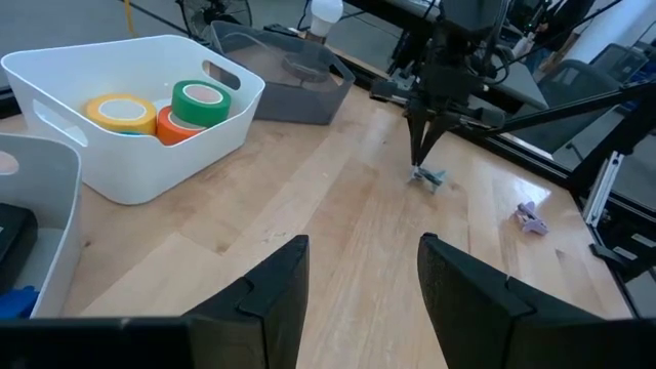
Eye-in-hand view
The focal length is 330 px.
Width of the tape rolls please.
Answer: 0.056 metres
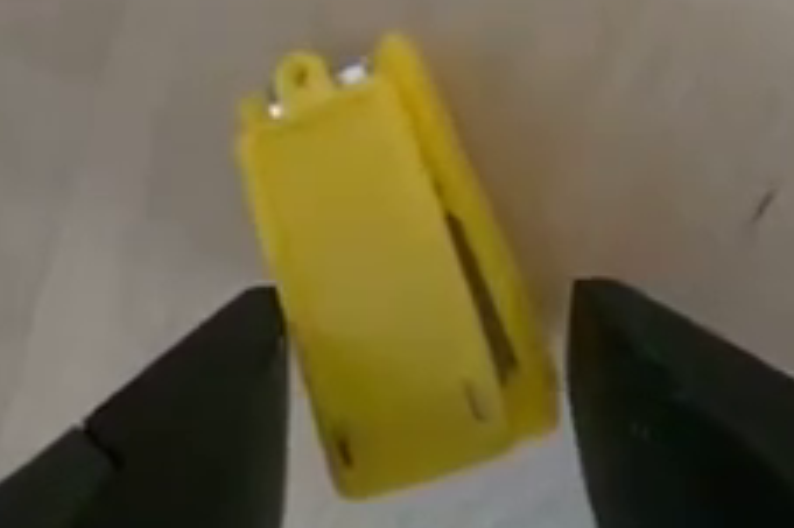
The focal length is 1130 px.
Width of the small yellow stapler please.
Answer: 0.022 metres
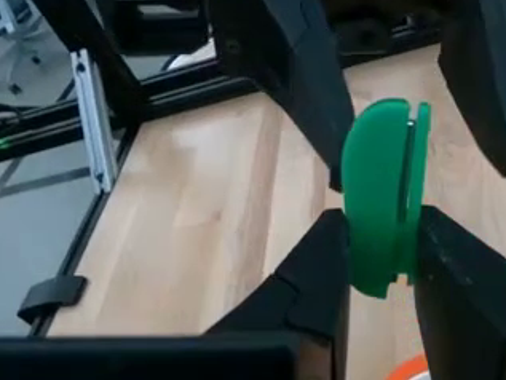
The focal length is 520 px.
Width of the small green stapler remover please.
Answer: 0.015 metres
